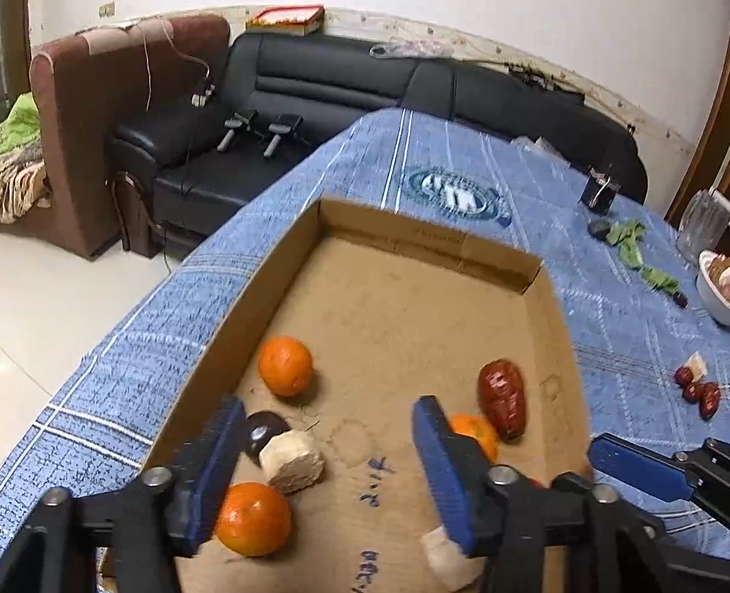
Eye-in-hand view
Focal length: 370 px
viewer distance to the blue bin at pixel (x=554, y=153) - Not in frame
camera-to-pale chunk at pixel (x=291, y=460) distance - 0.141 metres
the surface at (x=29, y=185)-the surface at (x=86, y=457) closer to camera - The surface at (x=86, y=457)
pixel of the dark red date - (x=501, y=397)
